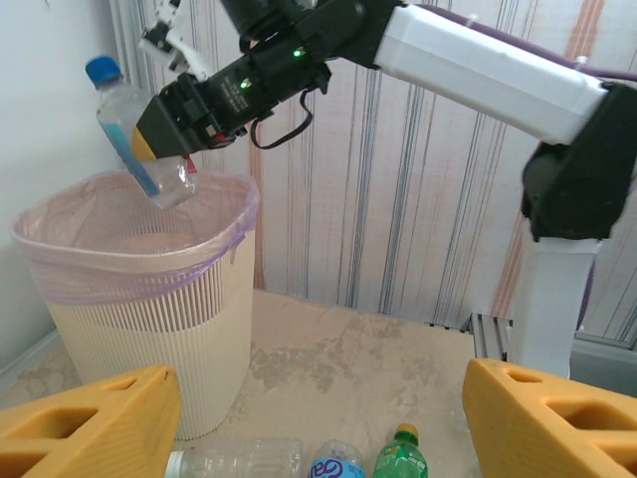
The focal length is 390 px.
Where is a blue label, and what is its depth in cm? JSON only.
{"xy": [113, 131], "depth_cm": 38.7}
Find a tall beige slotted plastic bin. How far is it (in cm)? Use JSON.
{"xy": [144, 284], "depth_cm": 38.0}
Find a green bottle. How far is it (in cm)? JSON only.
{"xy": [401, 460], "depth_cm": 44.9}
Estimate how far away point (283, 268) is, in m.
0.884
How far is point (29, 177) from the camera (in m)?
0.672
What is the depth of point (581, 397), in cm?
7.0
